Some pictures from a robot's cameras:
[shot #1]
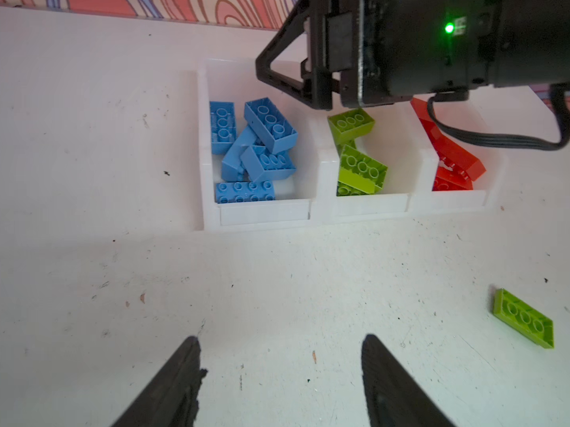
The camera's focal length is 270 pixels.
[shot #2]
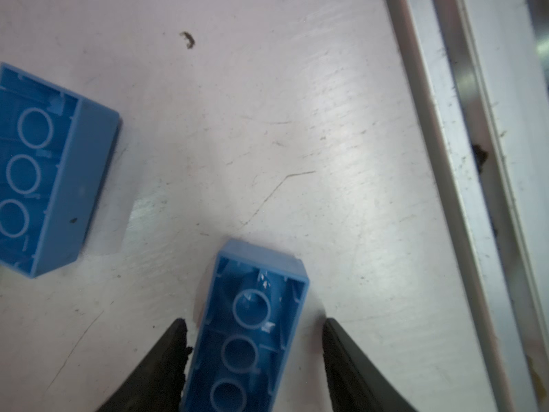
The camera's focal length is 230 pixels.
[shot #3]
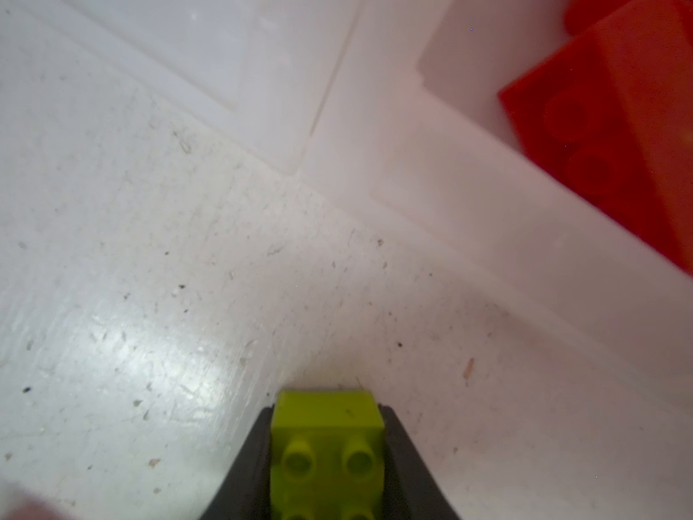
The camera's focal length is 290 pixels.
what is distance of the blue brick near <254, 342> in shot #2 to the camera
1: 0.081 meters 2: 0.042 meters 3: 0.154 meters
1

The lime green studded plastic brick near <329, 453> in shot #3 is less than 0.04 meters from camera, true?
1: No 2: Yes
1

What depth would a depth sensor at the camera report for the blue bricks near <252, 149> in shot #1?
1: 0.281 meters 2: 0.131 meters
1

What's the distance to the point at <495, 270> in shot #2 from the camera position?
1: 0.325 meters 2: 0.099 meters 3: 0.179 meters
2

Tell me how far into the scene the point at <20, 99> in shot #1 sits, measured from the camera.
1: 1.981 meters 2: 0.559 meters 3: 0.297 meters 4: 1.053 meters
3

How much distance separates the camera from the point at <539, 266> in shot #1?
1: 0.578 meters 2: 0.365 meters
2

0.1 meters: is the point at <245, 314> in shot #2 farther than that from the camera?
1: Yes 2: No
2

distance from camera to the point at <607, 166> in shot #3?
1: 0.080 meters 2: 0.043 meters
1

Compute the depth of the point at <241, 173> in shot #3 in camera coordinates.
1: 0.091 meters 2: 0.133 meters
1

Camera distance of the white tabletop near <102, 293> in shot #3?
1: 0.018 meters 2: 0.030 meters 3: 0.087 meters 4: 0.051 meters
3

